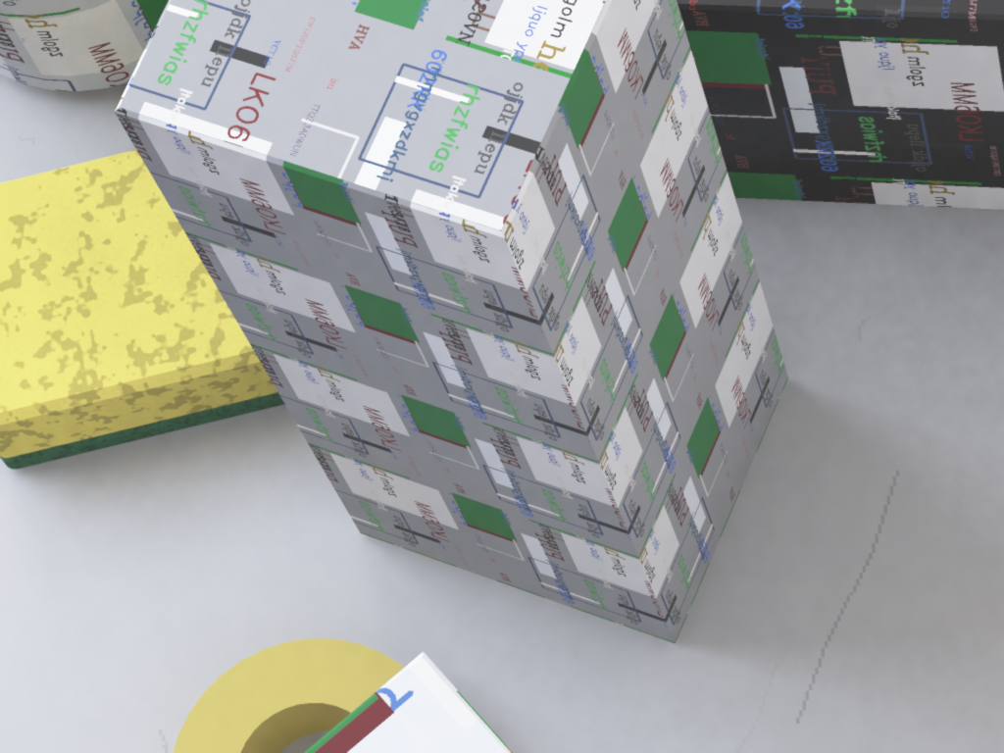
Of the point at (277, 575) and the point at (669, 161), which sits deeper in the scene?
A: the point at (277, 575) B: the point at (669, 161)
A
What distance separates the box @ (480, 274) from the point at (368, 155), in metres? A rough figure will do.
0.03 metres
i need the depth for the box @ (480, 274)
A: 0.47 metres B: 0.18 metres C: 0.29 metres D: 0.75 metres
D
